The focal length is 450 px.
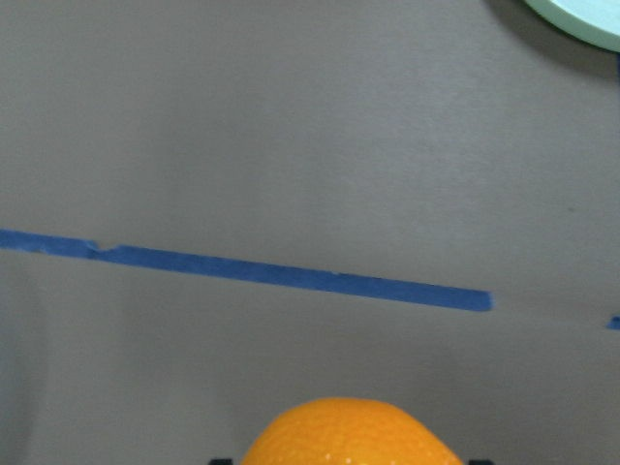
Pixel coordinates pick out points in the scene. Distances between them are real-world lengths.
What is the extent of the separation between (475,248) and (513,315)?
0.035 m

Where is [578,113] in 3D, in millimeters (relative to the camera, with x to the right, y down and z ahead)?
(142, -62, 238)

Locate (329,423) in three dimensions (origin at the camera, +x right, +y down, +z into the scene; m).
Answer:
(0.006, 0.063, 0.146)

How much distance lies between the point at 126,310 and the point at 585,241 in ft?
0.740

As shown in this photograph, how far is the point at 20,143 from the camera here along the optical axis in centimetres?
24.7

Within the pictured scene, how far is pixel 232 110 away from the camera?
0.806 ft

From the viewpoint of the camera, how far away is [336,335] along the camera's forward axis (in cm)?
21.0

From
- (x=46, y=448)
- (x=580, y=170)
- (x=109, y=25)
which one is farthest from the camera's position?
(x=109, y=25)

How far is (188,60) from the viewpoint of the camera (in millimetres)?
257

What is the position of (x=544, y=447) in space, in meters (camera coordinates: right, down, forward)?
(0.101, 0.094, 0.194)

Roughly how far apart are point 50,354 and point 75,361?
0.53 inches

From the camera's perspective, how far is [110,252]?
227 millimetres

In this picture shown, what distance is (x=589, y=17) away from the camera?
23.9 centimetres

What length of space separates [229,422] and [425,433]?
9.3 centimetres

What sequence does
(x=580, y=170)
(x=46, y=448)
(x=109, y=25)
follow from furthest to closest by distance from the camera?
1. (x=109, y=25)
2. (x=580, y=170)
3. (x=46, y=448)

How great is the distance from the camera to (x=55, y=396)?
0.681ft

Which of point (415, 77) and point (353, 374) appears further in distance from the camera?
point (415, 77)

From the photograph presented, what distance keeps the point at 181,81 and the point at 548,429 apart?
253 mm

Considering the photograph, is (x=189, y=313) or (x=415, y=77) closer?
(x=189, y=313)

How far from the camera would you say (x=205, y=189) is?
233 mm

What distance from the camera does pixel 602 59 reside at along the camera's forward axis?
0.247 m

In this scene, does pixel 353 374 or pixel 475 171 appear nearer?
pixel 353 374

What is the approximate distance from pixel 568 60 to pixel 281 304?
206mm
